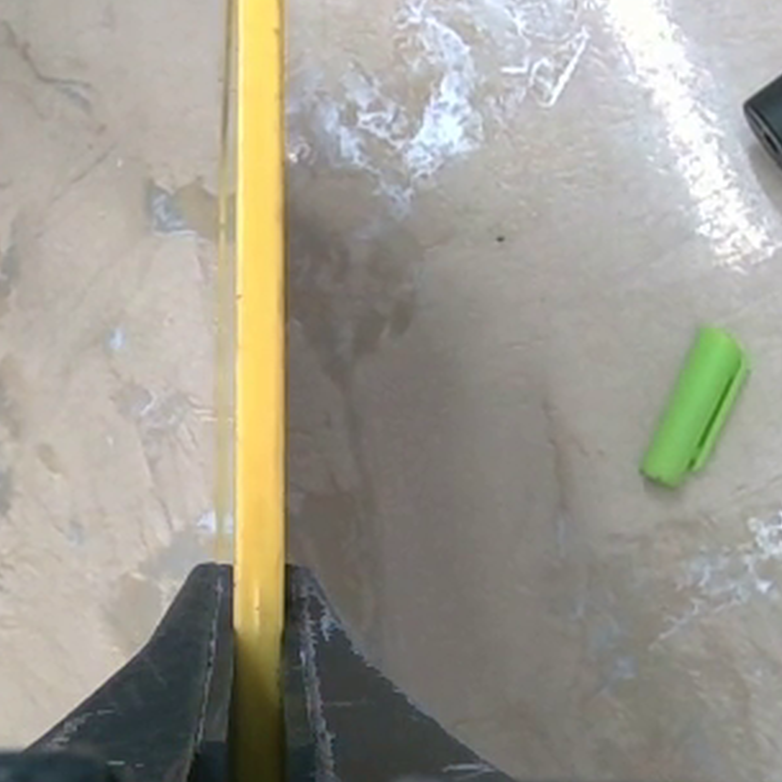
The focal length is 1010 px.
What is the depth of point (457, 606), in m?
0.290
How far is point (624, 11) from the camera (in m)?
0.290
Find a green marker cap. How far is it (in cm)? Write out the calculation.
Pixel: (714, 375)
Opposite edges: (664, 486), (730, 336)
Size in pixels = √((730 − 664)² + (486 − 336)²) = 164 px
Physical size ≈ 4.2 cm
Depth = focal length × physical size ÷ size in pixels = 1010 × 4.2 ÷ 164 = 25.9 cm
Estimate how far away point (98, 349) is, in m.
0.359
